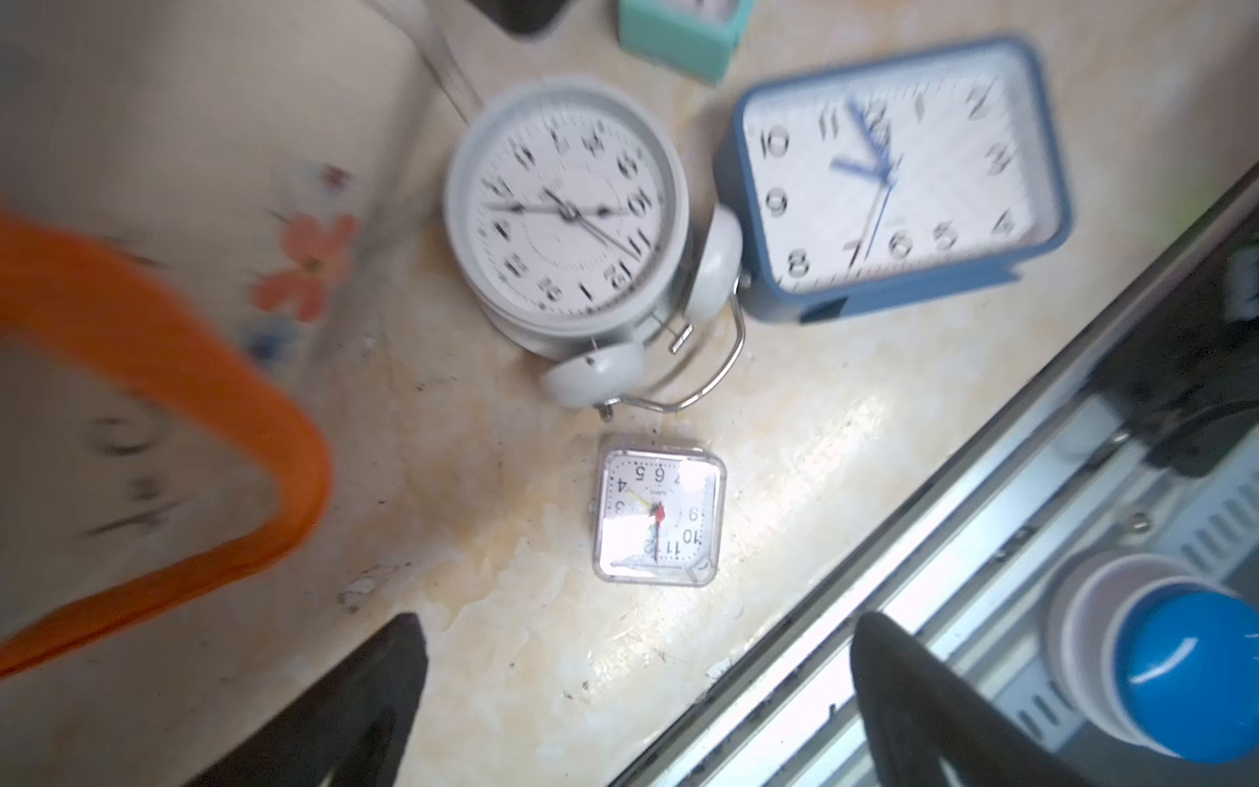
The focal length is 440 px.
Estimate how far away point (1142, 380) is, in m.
0.231
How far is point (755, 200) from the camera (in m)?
0.200
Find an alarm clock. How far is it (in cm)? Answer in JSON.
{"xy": [894, 187], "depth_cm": 20.7}
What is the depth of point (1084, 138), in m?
0.240
